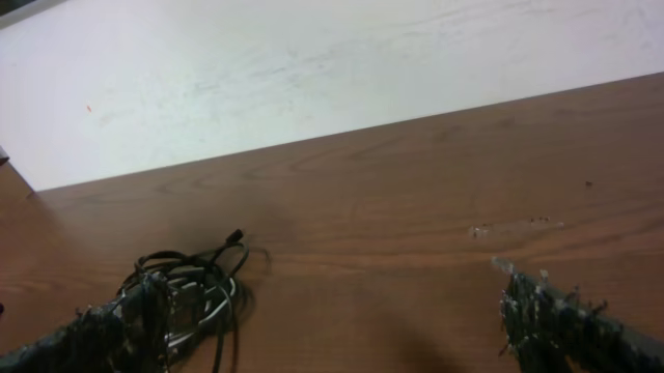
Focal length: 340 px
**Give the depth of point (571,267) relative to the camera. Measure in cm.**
26.3 centimetres

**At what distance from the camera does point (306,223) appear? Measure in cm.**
41.6 centimetres

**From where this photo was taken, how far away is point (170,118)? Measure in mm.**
664 millimetres

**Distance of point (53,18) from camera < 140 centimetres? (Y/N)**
Y

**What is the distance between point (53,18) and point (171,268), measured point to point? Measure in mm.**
557 millimetres

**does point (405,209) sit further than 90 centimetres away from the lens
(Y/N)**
N

